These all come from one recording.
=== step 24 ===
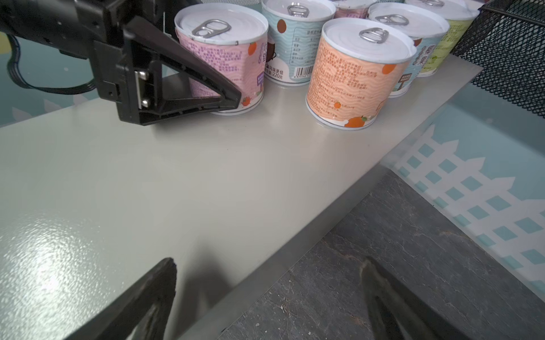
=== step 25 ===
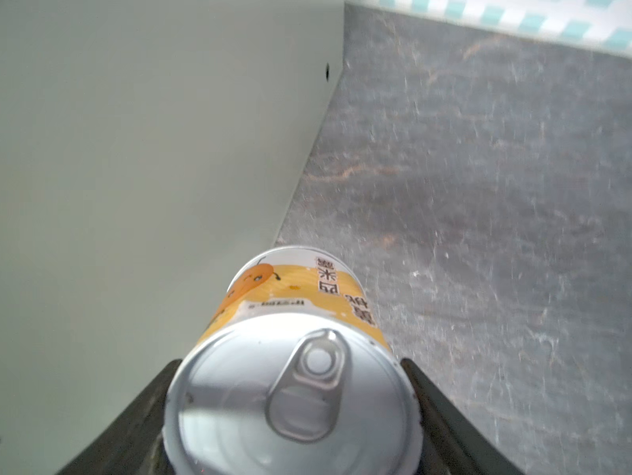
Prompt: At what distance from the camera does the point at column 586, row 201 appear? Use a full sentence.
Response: The camera's distance to the point at column 586, row 201 comes out to 15.0 in.

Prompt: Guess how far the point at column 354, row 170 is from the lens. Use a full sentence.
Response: From where the picture was taken, the point at column 354, row 170 is about 16.2 in away.

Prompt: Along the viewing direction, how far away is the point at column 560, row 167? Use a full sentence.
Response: The point at column 560, row 167 appears at a camera distance of 15.4 in.

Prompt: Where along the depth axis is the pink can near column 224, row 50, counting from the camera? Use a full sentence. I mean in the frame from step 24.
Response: The pink can near column 224, row 50 is at a depth of 5.6 in.

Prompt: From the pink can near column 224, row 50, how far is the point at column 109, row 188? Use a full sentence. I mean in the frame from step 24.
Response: distance from the pink can near column 224, row 50 to the point at column 109, row 188 is roughly 4.9 in

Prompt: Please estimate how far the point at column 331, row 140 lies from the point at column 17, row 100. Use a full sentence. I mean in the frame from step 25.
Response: distance from the point at column 331, row 140 to the point at column 17, row 100 is roughly 15.3 in

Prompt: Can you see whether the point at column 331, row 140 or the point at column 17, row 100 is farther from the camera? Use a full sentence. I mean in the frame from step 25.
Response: Of the pair the point at column 331, row 140 and the point at column 17, row 100, the one farther out is the point at column 331, row 140.

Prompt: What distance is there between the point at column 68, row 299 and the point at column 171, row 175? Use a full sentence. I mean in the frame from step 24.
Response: A string stretched from the point at column 68, row 299 to the point at column 171, row 175 would measure 3.1 in.

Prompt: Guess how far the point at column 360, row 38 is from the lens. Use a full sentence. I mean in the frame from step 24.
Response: Measured from the camera, the point at column 360, row 38 is 6.3 in away.

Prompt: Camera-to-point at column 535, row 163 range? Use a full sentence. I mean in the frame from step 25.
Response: Looking through the camera, the point at column 535, row 163 is about 15.6 in away.

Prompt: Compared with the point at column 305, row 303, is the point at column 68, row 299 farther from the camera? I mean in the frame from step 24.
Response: no

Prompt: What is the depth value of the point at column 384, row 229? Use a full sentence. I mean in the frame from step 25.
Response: The camera's distance to the point at column 384, row 229 comes out to 15.3 in.

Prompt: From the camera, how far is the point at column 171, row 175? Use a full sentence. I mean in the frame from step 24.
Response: The point at column 171, row 175 sits 5.6 in from the camera.

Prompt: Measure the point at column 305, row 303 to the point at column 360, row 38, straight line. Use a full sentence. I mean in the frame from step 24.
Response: The real-world distance between the point at column 305, row 303 and the point at column 360, row 38 is approximately 17.2 in.

